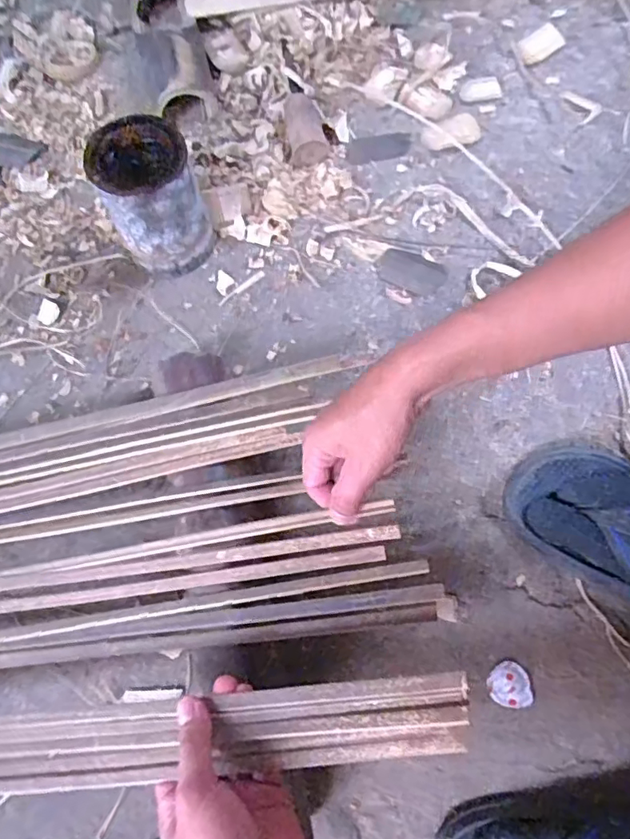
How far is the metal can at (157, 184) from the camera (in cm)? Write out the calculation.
Edges: (120, 117), (175, 273)
Physical span ≈ 17.4 cm
Span in the image = √((175 - 120)² + (273 - 117)²) = 165 px
Focal length ≈ 580 px
Distance = focal length · physical span / span in the image = 580 · 17.4 / 165 = 61.2 cm
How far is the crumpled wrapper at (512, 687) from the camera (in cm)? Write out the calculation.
Edges: (509, 660), (509, 708)
Physical span ≈ 4.4 cm
Span in the image = 708 - 660 = 48 px
Distance = focal length · physical span / span in the image = 580 · 4.4 / 48 = 53.2 cm
